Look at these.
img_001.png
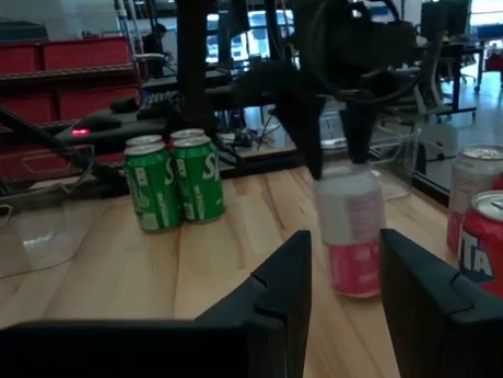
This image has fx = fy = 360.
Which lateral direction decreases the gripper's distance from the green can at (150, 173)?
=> Left.
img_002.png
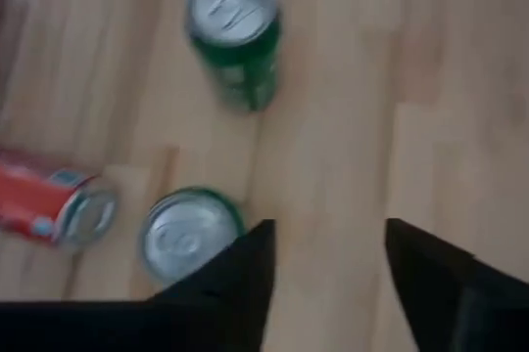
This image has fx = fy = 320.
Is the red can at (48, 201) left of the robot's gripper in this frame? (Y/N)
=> Y.
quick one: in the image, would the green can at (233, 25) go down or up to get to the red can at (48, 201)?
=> Down.
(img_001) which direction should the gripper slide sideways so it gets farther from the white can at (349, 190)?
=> Left.
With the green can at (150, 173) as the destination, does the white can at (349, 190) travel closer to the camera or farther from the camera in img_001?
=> Farther.
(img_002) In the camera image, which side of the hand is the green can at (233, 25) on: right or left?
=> Left.
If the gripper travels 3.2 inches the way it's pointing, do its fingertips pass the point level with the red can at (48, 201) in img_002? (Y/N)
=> N.
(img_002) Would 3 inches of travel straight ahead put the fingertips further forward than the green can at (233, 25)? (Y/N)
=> N.
